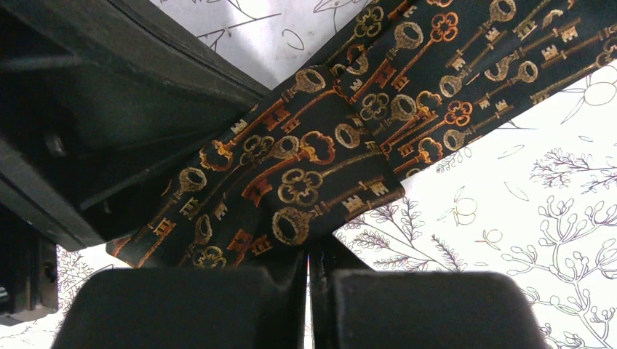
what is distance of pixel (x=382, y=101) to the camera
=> 12.4 centimeters.
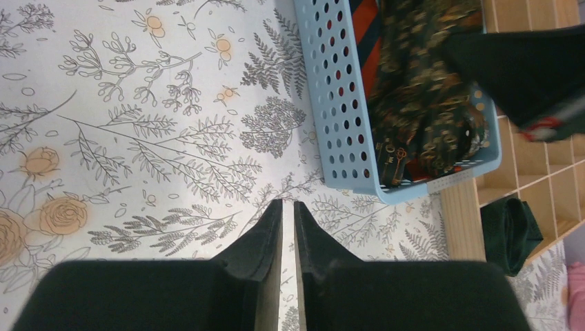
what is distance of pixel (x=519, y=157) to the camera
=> 51.4 centimeters.
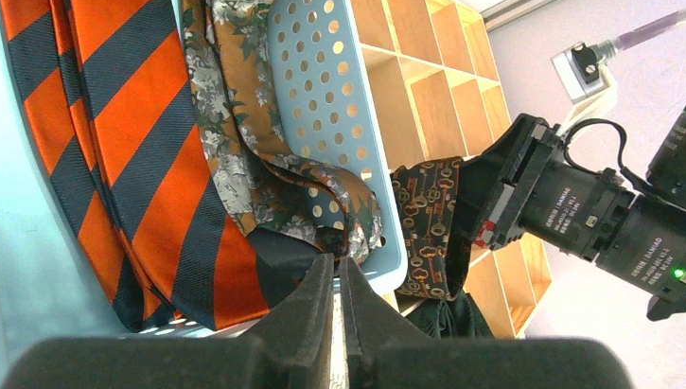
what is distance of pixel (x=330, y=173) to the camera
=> 24.9 centimeters.
